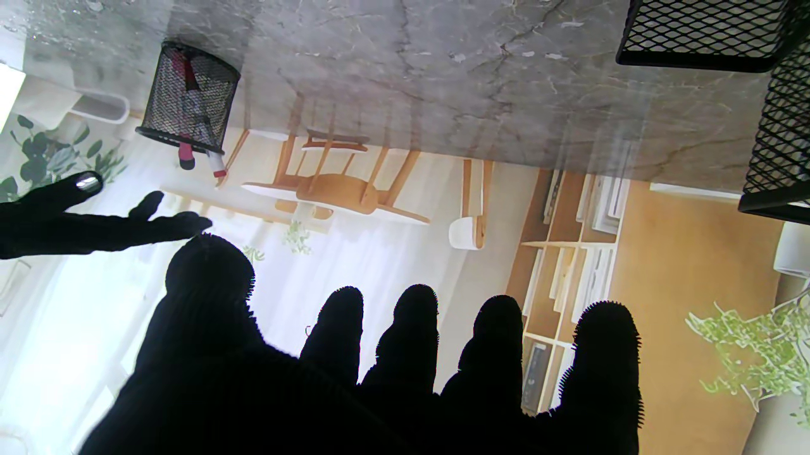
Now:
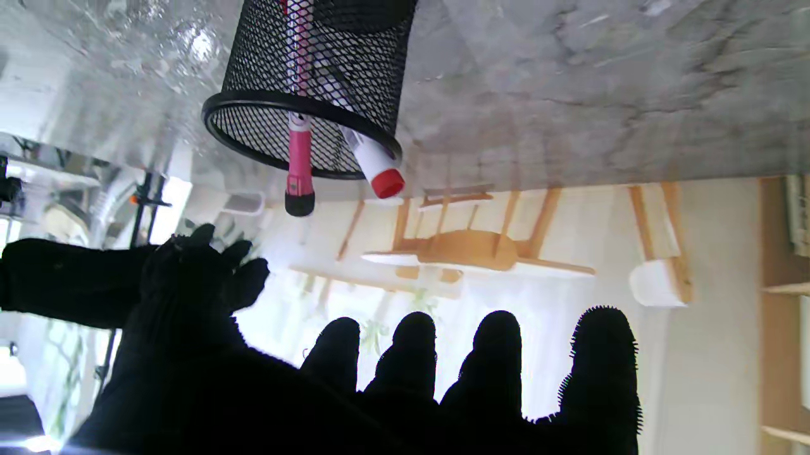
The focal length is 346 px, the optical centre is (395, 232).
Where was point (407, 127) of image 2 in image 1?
[289, 80]
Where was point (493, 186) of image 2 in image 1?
[369, 140]
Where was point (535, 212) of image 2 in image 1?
[397, 168]
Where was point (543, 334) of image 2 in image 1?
[387, 264]
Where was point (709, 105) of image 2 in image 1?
[500, 119]
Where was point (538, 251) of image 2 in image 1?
[393, 200]
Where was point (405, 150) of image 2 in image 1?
[289, 97]
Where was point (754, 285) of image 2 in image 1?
[517, 239]
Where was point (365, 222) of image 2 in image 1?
[247, 152]
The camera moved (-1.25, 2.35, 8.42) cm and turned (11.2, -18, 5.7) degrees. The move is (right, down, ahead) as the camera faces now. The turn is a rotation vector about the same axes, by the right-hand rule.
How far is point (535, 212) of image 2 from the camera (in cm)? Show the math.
Match in image 1: (397, 168)
Lens distortion: small
Corrected for the turn = (397, 168) rotated by (-11.2, 18, -5.7) degrees = (505, 230)
Disparity in x = 505 − 535 = -30 px
Pixels from centre = 505 − 395 = 110 px
Depth = (focal length × move right − pixels from centre × move ahead) / disparity = (346 × (-1.25) − 110 × 8.42) / (-30) = (-432.5 − 926.2) / (-30) = -1358.7 / (-30) = 45.3 cm
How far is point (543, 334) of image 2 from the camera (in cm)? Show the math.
Match in image 1: (387, 264)
Lens distortion: small
Corrected for the turn = (387, 264) rotated by (-11.2, 18, -5.7) degrees = (508, 333)
Disparity in x = 508 − 543 = -35 px
Pixels from centre = 508 − 395 = 113 px
Depth = (focal length × move right − pixels from centre × move ahead) / disparity = (346 × (-1.25) − 113 × 8.42) / (-35) = (-432.5 − 951.46) / (-35) = -1383.96 / (-35) = 39.5 cm
